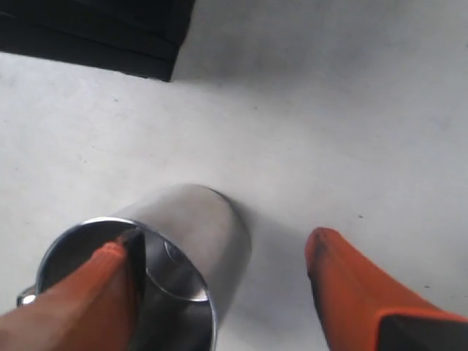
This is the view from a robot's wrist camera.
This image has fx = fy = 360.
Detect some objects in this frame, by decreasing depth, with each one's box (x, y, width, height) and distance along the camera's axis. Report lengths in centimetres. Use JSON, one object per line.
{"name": "black box", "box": [0, 0, 195, 81], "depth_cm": 16.8}
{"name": "stainless steel mug", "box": [18, 185, 234, 166], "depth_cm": 15.4}

